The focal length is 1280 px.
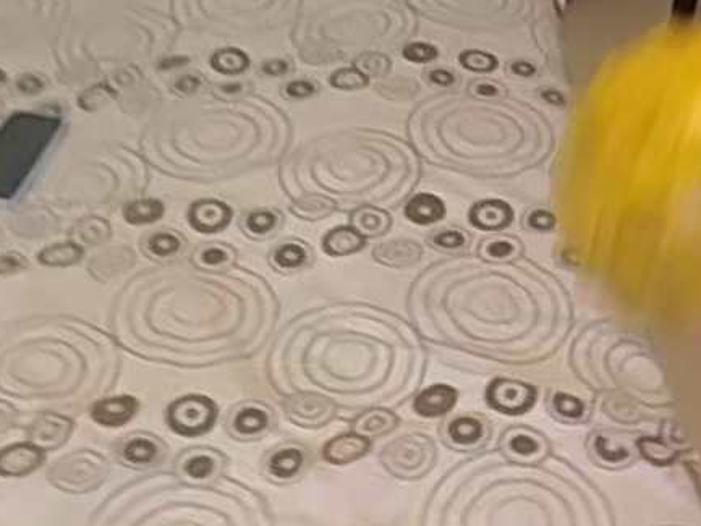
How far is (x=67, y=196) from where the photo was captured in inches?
56.26

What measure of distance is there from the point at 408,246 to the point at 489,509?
1.118ft

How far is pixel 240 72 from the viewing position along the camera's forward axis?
1573 mm

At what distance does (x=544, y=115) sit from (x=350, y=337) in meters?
0.425

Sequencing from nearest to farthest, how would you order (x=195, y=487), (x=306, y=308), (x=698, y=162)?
(x=698, y=162) → (x=195, y=487) → (x=306, y=308)

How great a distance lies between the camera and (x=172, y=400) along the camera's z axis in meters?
1.214

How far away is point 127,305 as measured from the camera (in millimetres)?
1312

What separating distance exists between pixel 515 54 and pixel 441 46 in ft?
0.314

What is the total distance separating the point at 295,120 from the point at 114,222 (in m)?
0.254

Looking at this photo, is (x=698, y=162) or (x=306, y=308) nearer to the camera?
(x=698, y=162)

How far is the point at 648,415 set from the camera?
1.227 meters

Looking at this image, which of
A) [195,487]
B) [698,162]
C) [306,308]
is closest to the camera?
[698,162]

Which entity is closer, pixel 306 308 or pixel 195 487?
pixel 195 487

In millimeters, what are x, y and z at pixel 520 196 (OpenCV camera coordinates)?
(190, -74, 1425)

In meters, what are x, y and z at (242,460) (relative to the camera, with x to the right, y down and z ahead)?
(-0.099, 0.181, 1.183)

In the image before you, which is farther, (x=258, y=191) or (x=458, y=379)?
(x=258, y=191)

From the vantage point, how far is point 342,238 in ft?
4.518

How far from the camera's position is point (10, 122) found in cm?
153.5

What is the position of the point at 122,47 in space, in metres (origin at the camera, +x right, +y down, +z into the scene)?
(-0.287, -0.271, 1.624)

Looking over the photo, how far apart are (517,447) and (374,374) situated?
161 mm

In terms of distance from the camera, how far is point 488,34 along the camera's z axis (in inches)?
64.71

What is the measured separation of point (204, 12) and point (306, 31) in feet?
0.478

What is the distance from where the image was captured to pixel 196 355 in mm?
1253
